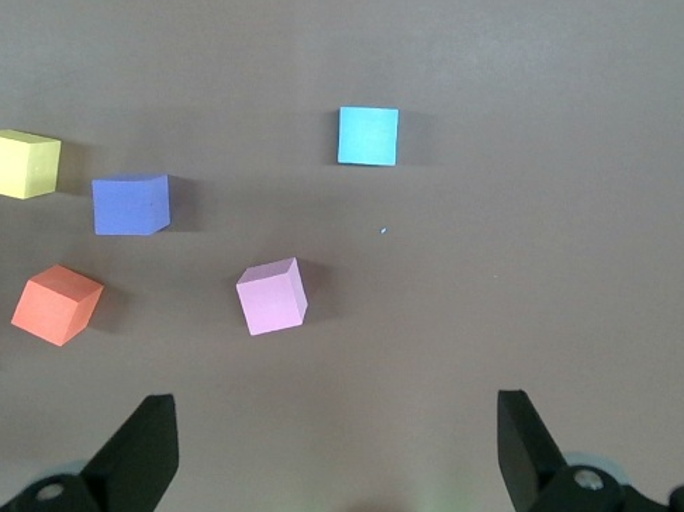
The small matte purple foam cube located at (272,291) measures 2.7 inches across.
